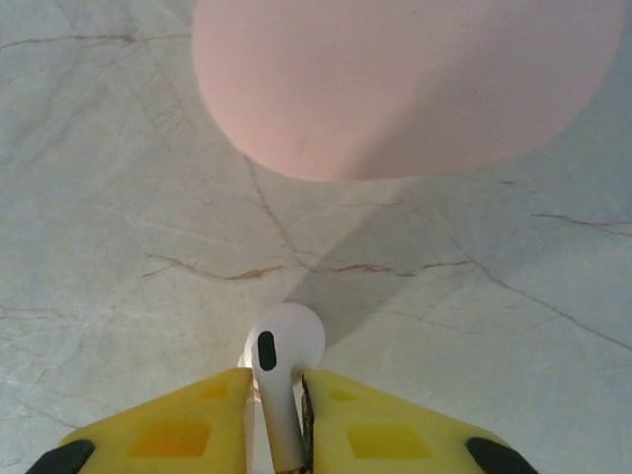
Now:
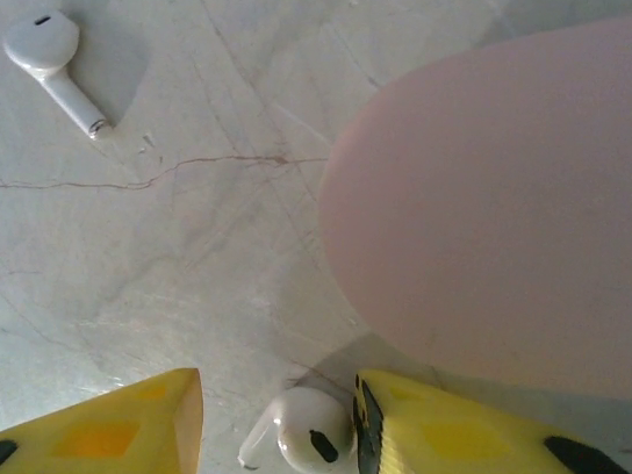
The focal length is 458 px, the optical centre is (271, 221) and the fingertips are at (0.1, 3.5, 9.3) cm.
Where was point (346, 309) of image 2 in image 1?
[202, 188]
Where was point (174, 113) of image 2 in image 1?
out of view
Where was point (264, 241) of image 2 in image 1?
[111, 128]
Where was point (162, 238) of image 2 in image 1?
out of view
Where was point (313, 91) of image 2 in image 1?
out of view
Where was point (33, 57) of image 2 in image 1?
out of view
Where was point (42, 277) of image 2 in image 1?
out of view
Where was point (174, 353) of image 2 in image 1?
[1, 279]
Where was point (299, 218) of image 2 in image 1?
[149, 100]
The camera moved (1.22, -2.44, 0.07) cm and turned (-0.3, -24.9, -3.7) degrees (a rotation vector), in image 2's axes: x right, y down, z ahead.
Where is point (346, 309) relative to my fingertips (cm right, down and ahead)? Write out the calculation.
In image 1: (202, 188)
Lens distortion: small
With the camera's turn undone = (202, 188) rotated by (0.3, 24.9, 3.7) degrees = (408, 187)
Parallax in y = 187 - 309 = -122 px
Pixels from centre = 187 - 221 = -34 px
Depth = (focal length * move down - pixels from centre * move ahead) / parallax = (458 * (-2.44) - (-34) * 0.07) / (-122) = (-1117.52 - (-2.38)) / (-122) = -1115.14 / (-122) = 9.1 cm
Right of the camera = (x - centre x) * depth / focal length = (346 - 271) * 9.1 / 458 = 1.5 cm
Down from the camera = (y - centre y) * depth / focal length = (309 - 221) * 9.1 / 458 = 1.7 cm
From the fingertips = (right, down, depth) - fingertips = (1.5, 1.7, 9.1) - (0.1, 3.5, 9.3) = (1.4, -1.8, -0.2) cm
Would the fingertips close on that exact spot? maybe
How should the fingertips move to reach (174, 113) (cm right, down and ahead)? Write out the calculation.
In image 1: out of view, so can't triangulate
Depth by eye: about 10.1 cm
Right of the camera = (x - centre x) * depth / focal length = (174 - 271) * 10.1 / 458 = -2.1 cm
Down from the camera = (y - centre y) * depth / focal length = (113 - 221) * 10.1 / 458 = -2.4 cm
From the fingertips = (right, down, depth) - fingertips = (-2.1, -2.4, 10.1) - (0.1, 3.5, 9.3) = (-2.2, -5.9, 0.8) cm
Would the fingertips close on that exact spot? no
